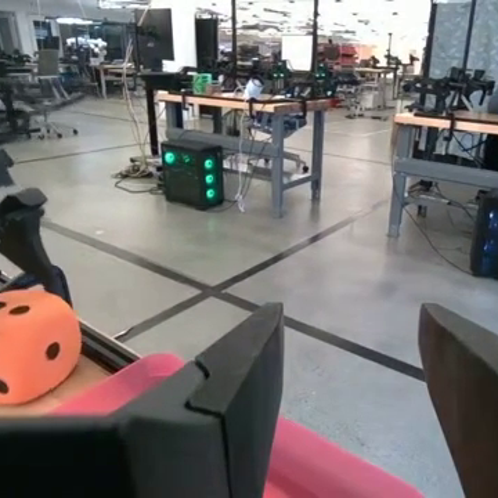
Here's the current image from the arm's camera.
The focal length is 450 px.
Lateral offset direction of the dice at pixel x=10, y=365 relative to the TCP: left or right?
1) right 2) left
2
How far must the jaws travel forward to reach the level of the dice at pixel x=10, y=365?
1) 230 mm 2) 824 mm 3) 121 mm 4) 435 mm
1
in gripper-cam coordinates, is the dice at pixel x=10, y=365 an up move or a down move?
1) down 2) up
1
